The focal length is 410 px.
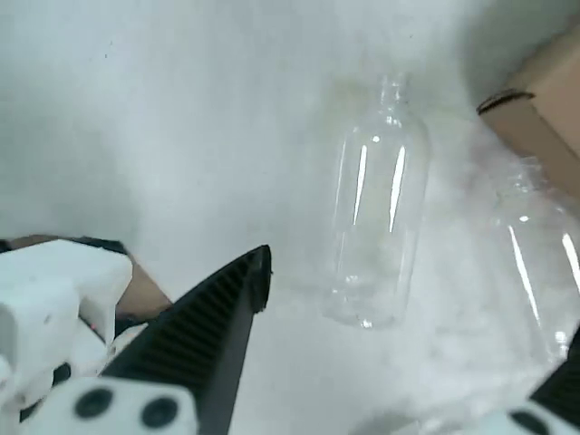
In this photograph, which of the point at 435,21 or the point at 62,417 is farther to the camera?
the point at 435,21

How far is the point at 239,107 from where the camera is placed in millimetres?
202

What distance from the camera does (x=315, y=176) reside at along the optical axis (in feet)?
0.663

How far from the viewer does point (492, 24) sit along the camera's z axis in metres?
0.187

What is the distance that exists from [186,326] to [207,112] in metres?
0.133

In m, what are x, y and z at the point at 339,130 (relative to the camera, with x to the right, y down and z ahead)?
(0.020, -0.042, 0.199)

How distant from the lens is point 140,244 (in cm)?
21.5

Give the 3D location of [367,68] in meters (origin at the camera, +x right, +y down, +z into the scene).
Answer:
(0.033, -0.071, 0.194)

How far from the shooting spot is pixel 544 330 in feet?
0.660

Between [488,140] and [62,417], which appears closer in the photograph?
[62,417]

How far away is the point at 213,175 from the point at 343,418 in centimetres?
14.4

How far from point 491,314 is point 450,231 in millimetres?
46

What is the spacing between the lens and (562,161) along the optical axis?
0.551 feet

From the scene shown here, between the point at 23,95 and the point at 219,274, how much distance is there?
171 millimetres

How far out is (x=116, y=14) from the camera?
20.4 cm

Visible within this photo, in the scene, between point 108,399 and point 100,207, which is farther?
point 100,207

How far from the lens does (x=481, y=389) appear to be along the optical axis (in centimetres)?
20.7

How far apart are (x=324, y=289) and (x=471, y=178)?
0.293 ft

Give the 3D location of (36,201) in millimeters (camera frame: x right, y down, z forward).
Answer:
(-139, -9, 218)

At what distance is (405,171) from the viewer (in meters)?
0.198

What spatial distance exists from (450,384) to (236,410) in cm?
11.3
